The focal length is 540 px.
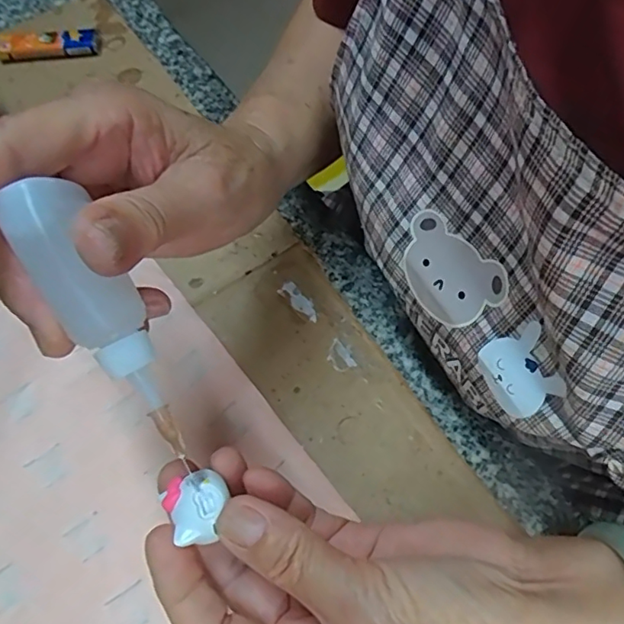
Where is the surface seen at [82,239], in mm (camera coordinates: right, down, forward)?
(-62, -20, 158)

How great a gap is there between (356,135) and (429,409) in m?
0.146

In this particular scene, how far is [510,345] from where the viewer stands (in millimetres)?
205

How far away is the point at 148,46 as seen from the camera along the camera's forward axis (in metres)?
0.465

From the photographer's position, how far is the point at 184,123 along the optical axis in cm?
20.1

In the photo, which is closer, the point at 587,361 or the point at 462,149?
the point at 587,361

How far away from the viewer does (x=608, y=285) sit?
0.494ft

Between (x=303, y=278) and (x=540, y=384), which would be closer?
(x=540, y=384)

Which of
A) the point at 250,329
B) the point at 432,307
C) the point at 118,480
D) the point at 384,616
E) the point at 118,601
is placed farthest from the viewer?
the point at 250,329

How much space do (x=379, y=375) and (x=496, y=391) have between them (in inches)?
3.57

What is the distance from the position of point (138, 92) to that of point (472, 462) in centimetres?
22.2

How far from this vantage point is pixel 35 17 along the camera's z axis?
507 mm

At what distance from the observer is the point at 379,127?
0.233 metres

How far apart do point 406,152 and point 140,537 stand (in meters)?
0.222

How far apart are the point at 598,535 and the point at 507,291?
98mm

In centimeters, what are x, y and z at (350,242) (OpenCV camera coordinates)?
(2.6, -4.4, 34.9)

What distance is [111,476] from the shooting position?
0.291 metres

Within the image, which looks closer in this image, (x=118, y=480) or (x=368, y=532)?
(x=368, y=532)

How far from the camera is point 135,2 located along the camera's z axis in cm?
50.5

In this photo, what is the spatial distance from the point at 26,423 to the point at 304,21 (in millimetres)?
283

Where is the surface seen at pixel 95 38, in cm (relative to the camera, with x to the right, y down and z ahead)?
(-17.1, -21.9, 46.3)

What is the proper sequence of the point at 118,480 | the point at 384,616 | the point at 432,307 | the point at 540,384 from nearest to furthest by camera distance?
the point at 384,616 < the point at 540,384 < the point at 432,307 < the point at 118,480

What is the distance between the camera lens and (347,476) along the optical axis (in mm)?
272
